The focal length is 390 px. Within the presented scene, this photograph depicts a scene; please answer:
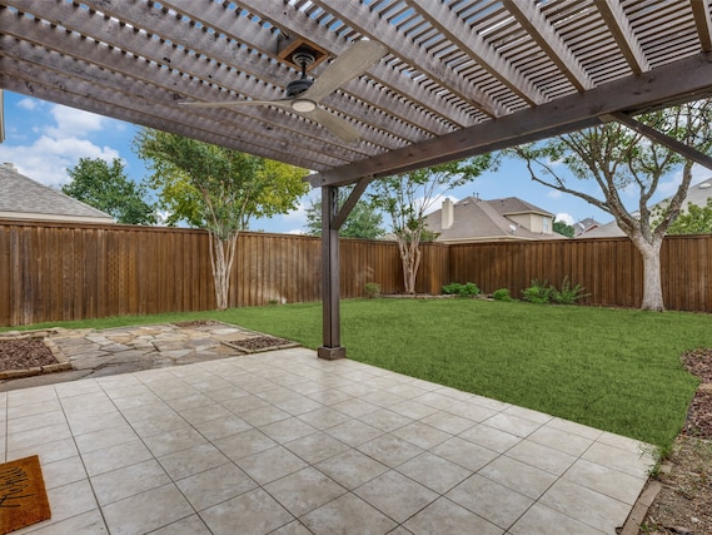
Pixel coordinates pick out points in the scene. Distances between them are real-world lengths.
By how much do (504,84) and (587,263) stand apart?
9015 mm

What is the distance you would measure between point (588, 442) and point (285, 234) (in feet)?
27.2

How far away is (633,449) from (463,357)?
2.19 m

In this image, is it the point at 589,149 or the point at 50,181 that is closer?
the point at 589,149

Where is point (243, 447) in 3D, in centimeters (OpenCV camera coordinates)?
(-68, 108, 231)

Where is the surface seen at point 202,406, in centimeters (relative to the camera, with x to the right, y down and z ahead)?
(-119, 107, 296)

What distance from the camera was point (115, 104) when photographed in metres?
2.61

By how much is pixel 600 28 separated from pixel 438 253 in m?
10.8

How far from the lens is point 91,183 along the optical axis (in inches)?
812

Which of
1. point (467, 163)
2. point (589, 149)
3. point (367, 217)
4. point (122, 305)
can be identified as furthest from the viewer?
point (367, 217)

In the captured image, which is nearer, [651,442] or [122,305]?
[651,442]

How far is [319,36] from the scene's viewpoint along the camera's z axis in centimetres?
206

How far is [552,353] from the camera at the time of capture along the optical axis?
4686mm

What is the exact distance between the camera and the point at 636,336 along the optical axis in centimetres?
570

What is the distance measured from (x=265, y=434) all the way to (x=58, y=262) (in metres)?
6.33

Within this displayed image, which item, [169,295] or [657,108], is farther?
[169,295]

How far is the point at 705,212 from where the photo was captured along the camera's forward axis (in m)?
14.4

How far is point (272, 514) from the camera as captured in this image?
1.70m

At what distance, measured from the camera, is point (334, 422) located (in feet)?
8.82

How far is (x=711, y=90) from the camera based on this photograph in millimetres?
2143

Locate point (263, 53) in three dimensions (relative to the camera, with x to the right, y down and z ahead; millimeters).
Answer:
(-519, -1196, 2149)

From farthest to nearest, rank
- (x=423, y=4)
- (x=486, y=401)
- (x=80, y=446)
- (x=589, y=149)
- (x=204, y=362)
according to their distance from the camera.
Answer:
(x=589, y=149)
(x=204, y=362)
(x=486, y=401)
(x=80, y=446)
(x=423, y=4)

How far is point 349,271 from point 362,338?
18.8ft
